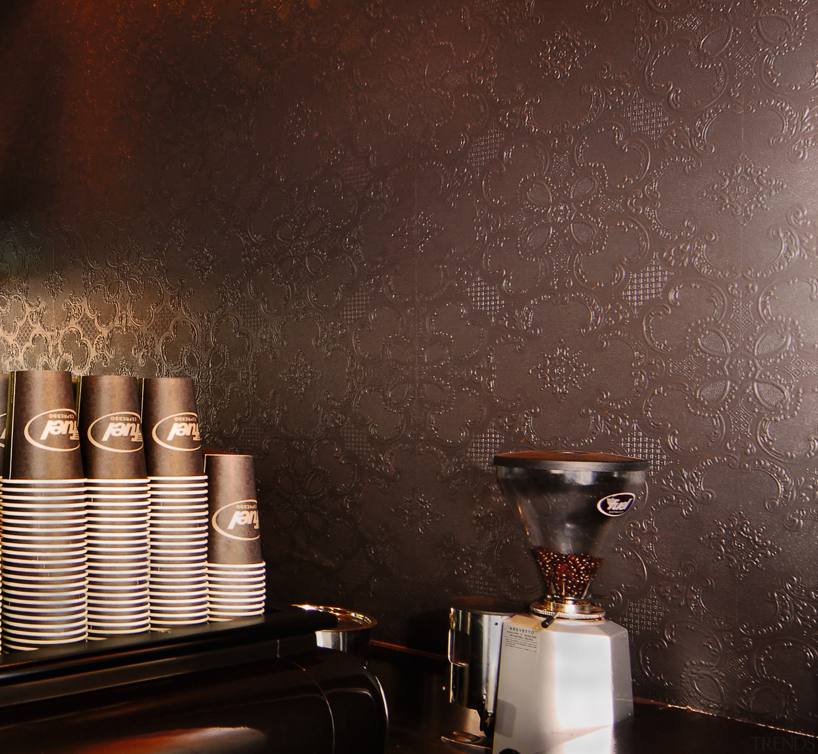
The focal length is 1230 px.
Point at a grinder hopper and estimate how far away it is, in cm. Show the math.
Pixel: (569, 516)
Edge pixels: (567, 617), (569, 452)
Apparent size = sqrt((569 - 567)^2 + (617 - 452)^2) = 165 px
Real size ≈ 19.8 cm
Distance = focal length * real size / apparent size = 1230 * 19.8 / 165 = 147.6 cm
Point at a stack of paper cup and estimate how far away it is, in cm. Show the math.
Pixel: (114, 505)
Edge pixels: (110, 375), (122, 632)
Apparent size = sqrt((122 - 110)^2 + (632 - 375)^2) = 257 px
Real size ≈ 25.5 cm
Distance = focal length * real size / apparent size = 1230 * 25.5 / 257 = 122.0 cm
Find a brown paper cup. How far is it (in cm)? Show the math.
Pixel: (232, 510)
Edge pixels: (228, 454), (237, 564)
Apparent size = sqrt((237 - 228)^2 + (564 - 454)^2) = 110 px
Real size ≈ 11.6 cm
Distance = focal length * real size / apparent size = 1230 * 11.6 / 110 = 129.7 cm
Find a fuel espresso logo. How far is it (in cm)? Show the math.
Pixel: (53, 430)
Edge pixels: (23, 430), (79, 430)
Apparent size = 79 - 23 = 56 px
Real size ≈ 5.4 cm
Distance = focal length * real size / apparent size = 1230 * 5.4 / 56 = 118.6 cm
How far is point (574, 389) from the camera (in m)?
1.72
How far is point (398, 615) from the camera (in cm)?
195.1
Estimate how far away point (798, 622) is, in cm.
149.6
